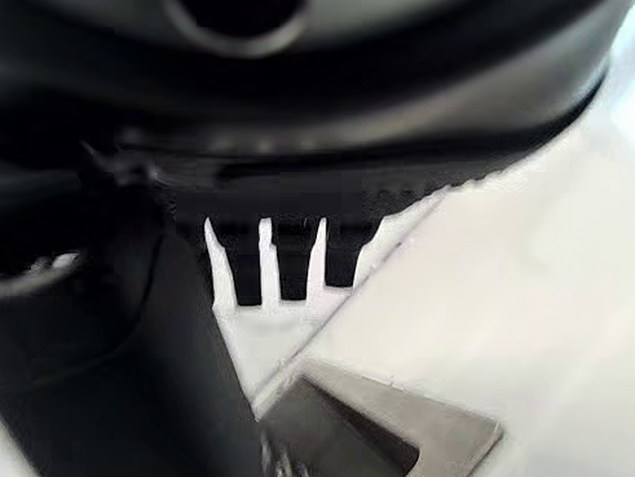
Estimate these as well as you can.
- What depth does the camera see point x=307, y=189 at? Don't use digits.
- Sixty-five millimetres.
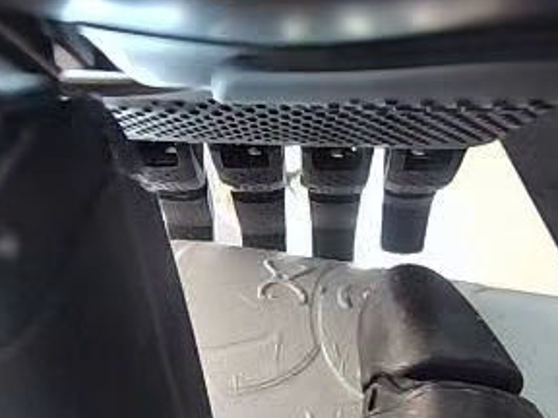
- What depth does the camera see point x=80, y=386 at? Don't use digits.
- Fifty-four millimetres.
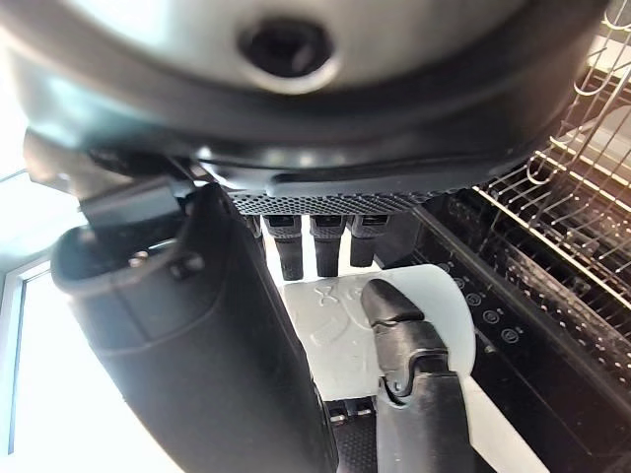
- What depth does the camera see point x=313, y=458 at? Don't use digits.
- Eighty-nine millimetres.
